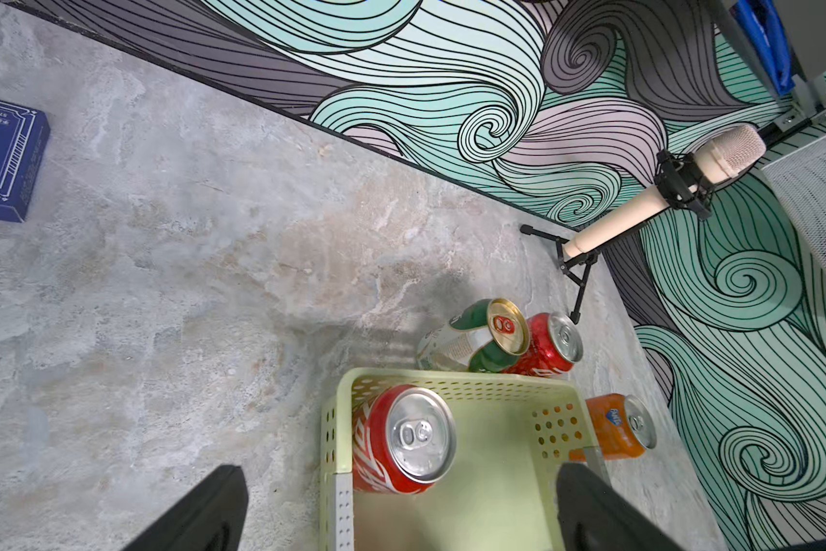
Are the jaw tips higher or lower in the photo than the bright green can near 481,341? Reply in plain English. The jaw tips are lower in the photo.
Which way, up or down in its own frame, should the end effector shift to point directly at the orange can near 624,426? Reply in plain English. For pointing at the orange can near 624,426, the required vertical shift in the gripper's frame is down.
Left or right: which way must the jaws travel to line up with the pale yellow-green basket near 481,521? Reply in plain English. Right.
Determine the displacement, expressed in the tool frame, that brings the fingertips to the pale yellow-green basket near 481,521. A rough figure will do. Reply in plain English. It's 3 inches right, 10 inches down and 5 inches forward.
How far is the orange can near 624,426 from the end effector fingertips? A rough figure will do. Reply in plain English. I'd put it at 14 inches.
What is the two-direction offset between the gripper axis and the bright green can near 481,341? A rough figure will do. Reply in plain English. The alignment correction needed for the bright green can near 481,341 in the gripper's frame is 3 inches right and 3 inches down.
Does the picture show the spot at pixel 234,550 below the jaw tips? Yes.
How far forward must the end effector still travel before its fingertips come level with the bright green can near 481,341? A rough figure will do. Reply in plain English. Roughly 7 inches ahead of the tips.
